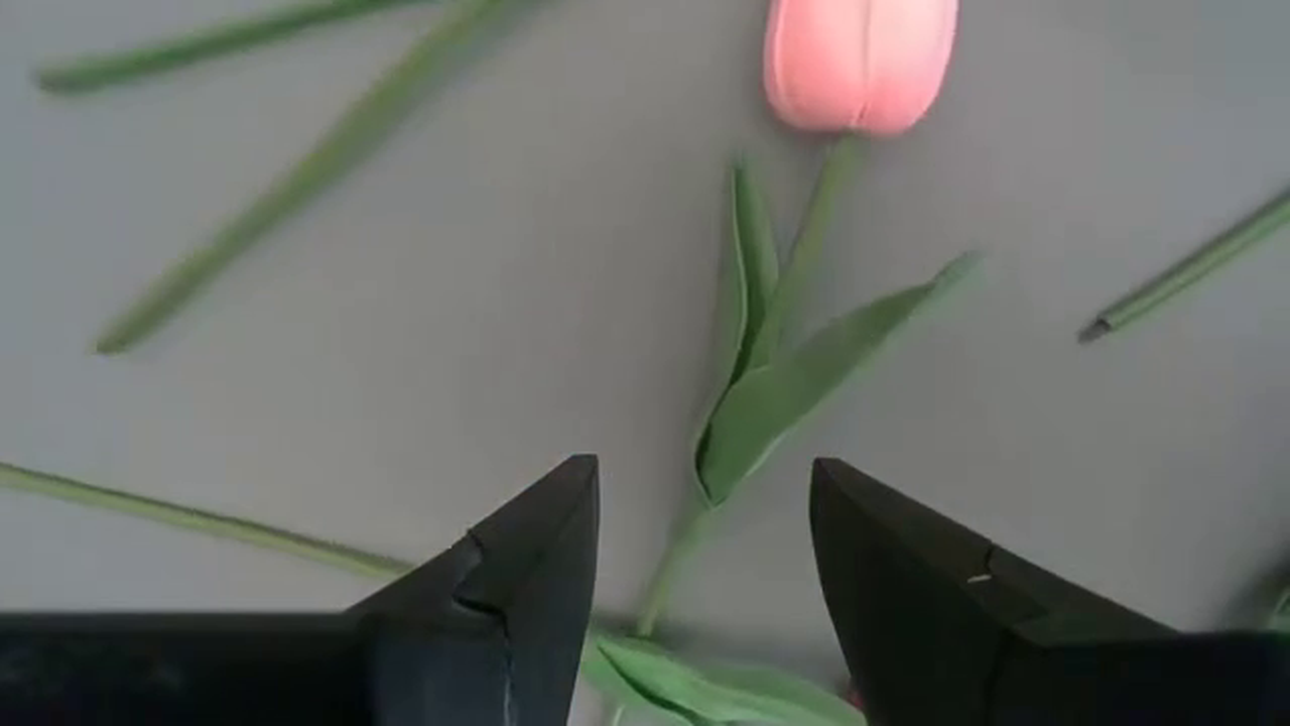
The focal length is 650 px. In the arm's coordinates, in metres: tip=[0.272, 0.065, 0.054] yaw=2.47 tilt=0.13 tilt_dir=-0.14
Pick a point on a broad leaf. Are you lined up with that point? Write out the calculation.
Broad leaf: pixel (722, 694)
Where the gripper would land: (717, 347)
Gap right in the picture ≈ 0.006 m
Gap up in the picture ≈ -0.107 m
Picture right, in the arm's axes = (cos(yaw), sin(yaw)) = (cos(2.47), sin(2.47)) = (-0.783, 0.622)
Picture up, in the arm's axes = (-sin(yaw), cos(yaw)) = (-0.622, -0.783)
Move = gap right × picture right + gap up × picture up = 0.006 × (-0.783, 0.622) + (-0.107) × (-0.622, -0.783) = (0.062, 0.088) m
New position = tip + move = (0.272, 0.065) + (0.062, 0.088) = (0.334, 0.153) m
Distance to move = √(0.062² + 0.088²) = 0.108 m
Lined up (within 0.02 m)? 0.108 ≥ 0.02, so no
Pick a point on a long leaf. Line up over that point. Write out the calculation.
Long leaf: pixel (777, 394)
Where the gripper would land: (717, 347)
Gap right in the picture ≈ 0.015 m
Gap up in the picture ≈ -0.011 m
Picture right, in the arm's axes = (cos(yaw), sin(yaw)) = (cos(2.47), sin(2.47)) = (-0.783, 0.622)
Picture up, in the arm's axes = (-sin(yaw), cos(yaw)) = (-0.622, -0.783)
Move = gap right × picture right + gap up × picture up = 0.015 × (-0.783, 0.622) + (-0.011) × (-0.622, -0.783) = (-0.005, 0.018) m
New position = tip + move = (0.272, 0.065) + (-0.005, 0.018) = (0.267, 0.083) m
Distance to move = √((-0.005)² + 0.018²) = 0.019 m
Already lined up (within 0.02 m)? 0.019 < 0.02, so yes
